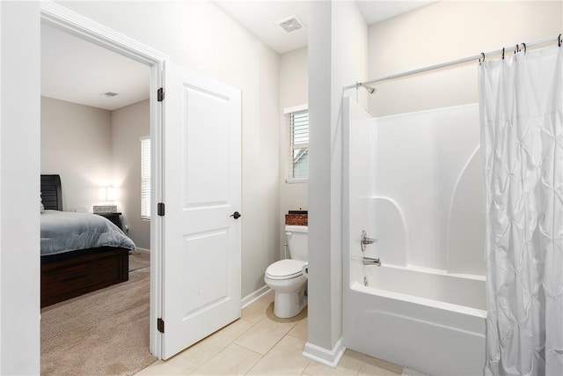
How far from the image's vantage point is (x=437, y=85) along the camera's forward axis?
2.46 meters

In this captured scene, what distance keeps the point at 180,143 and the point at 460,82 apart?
236 centimetres

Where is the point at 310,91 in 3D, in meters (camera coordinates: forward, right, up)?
(1.93, 0.21, 0.68)

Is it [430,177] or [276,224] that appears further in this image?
[276,224]

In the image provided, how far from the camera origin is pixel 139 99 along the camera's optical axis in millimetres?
4824

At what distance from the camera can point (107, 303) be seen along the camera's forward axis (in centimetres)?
283

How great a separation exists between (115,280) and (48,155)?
2797mm

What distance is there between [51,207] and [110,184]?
1002 millimetres

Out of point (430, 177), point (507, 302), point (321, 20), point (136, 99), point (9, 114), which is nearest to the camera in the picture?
point (9, 114)

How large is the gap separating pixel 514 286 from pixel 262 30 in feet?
9.44

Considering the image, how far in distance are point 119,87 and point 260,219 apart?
3.24 meters

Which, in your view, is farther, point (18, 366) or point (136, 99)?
point (136, 99)

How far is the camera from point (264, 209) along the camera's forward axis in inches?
117

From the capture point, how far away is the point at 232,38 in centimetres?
255

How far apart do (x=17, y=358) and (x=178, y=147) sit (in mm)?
1741

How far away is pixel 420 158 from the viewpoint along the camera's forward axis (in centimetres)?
238

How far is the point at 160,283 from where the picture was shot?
6.18 feet

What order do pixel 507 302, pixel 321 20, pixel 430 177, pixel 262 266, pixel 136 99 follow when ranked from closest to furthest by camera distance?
pixel 507 302 → pixel 321 20 → pixel 430 177 → pixel 262 266 → pixel 136 99

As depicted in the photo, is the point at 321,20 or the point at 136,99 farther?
the point at 136,99

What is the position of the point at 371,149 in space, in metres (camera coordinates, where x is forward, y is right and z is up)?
(2.54, 0.83, 0.36)

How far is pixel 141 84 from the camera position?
418cm

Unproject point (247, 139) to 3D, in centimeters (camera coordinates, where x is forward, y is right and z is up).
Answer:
(274, -34, 48)

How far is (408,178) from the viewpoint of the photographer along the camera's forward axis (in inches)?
95.5
